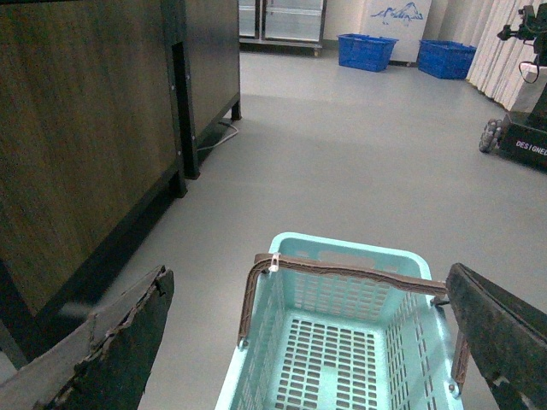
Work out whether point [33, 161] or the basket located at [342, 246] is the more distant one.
The basket located at [342, 246]
